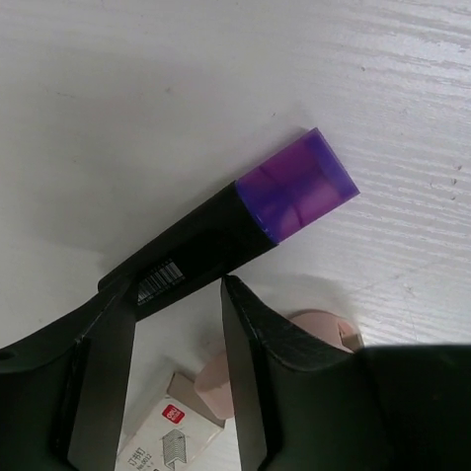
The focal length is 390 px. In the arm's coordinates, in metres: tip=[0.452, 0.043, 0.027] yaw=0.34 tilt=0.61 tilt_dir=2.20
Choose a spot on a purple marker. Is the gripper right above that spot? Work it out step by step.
Purple marker: at (220, 239)
Going straight down, the gripper lands at: (178, 281)
Error right in the image ≈ 0.016 m
Error up in the image ≈ 0.020 m
Image right, in the arm's axes = (cos(yaw), sin(yaw)) = (cos(0.34), sin(0.34)) = (0.943, 0.333)
Image up, in the arm's axes = (-sin(yaw), cos(yaw)) = (-0.333, 0.943)
Move = error right * image right + error up * image up = 0.016 * (0.943, 0.333) + 0.020 * (-0.333, 0.943) = (0.008, 0.024) m
New position = tip + move = (0.452, 0.043) + (0.008, 0.024) = (0.460, 0.067) m
Distance to move = sqrt(0.008^2 + 0.024^2) = 0.025 m
Lined up (within 0.02 m)? 0.025 >= 0.02, so no
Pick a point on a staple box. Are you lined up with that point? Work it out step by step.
Staple box: at (166, 442)
Going straight down, the gripper lands at: (178, 281)
Error right in the image ≈ -0.007 m
Error up in the image ≈ -0.080 m
Image right, in the arm's axes = (cos(yaw), sin(yaw)) = (cos(0.34), sin(0.34)) = (0.943, 0.333)
Image up, in the arm's axes = (-sin(yaw), cos(yaw)) = (-0.333, 0.943)
Move = error right * image right + error up * image up = -0.007 * (0.943, 0.333) + (-0.080) * (-0.333, 0.943) = (0.020, -0.078) m
New position = tip + move = (0.452, 0.043) + (0.020, -0.078) = (0.472, -0.035) m
Distance to move = sqrt(0.020^2 + (-0.078)^2) = 0.081 m
Lined up (within 0.02 m)? 0.081 >= 0.02, so no
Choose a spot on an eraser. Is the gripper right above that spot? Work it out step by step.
Eraser: at (319, 328)
Going straight down, the gripper lands at: (178, 281)
Error right in the image ≈ 0.054 m
Error up in the image ≈ -0.015 m
Image right, in the arm's axes = (cos(yaw), sin(yaw)) = (cos(0.34), sin(0.34)) = (0.943, 0.333)
Image up, in the arm's axes = (-sin(yaw), cos(yaw)) = (-0.333, 0.943)
Move = error right * image right + error up * image up = 0.054 * (0.943, 0.333) + (-0.015) * (-0.333, 0.943) = (0.056, 0.004) m
New position = tip + move = (0.452, 0.043) + (0.056, 0.004) = (0.508, 0.047) m
Distance to move = sqrt(0.056^2 + 0.004^2) = 0.056 m
Lined up (within 0.02 m)? 0.056 >= 0.02, so no
